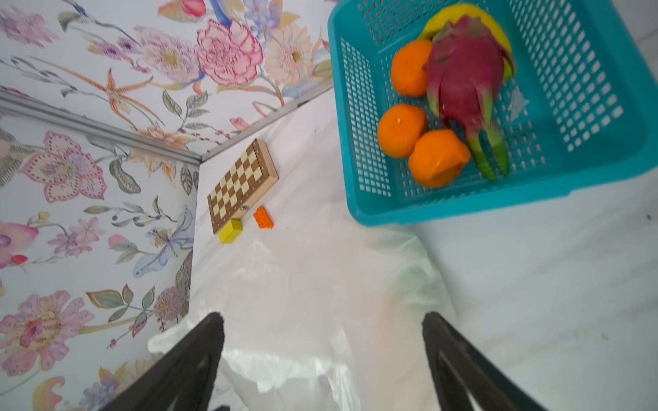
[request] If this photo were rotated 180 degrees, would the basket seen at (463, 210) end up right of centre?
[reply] no
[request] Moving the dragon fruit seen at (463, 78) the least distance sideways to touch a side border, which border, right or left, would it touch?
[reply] right
